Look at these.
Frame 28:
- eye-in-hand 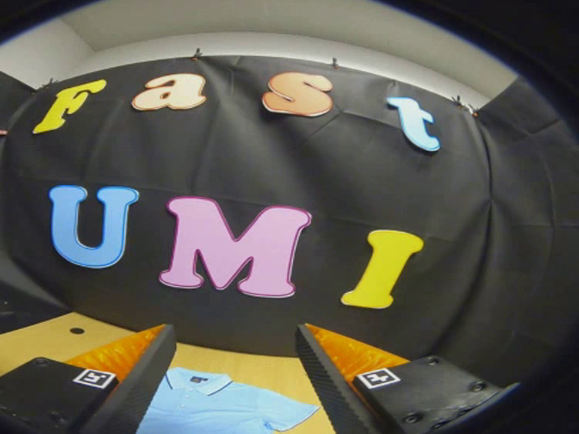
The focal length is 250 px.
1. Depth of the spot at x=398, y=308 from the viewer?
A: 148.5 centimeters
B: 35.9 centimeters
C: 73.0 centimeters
C
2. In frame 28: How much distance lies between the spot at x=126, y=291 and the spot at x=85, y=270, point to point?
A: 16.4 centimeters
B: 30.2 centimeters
A
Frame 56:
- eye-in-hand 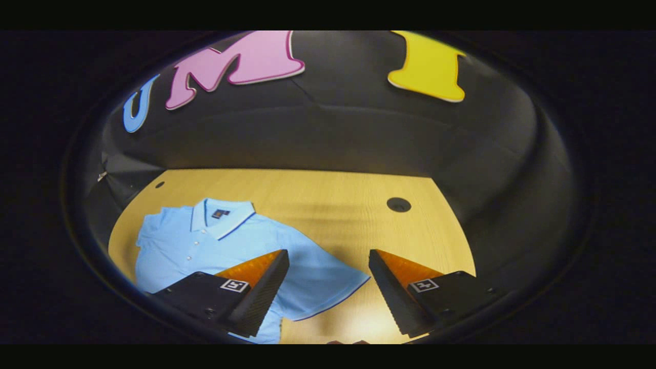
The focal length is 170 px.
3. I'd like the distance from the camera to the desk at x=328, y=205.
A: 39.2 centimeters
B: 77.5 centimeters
A
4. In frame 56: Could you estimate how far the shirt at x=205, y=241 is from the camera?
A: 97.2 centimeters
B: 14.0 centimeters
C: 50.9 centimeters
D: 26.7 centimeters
D
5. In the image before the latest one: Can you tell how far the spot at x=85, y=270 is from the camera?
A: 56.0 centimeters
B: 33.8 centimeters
A
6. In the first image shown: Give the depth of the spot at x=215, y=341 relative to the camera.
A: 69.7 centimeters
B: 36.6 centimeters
A
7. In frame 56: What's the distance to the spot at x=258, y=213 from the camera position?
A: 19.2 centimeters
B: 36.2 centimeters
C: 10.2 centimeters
B
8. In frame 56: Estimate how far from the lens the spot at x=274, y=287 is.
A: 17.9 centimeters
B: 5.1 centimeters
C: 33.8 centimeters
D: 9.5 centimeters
D
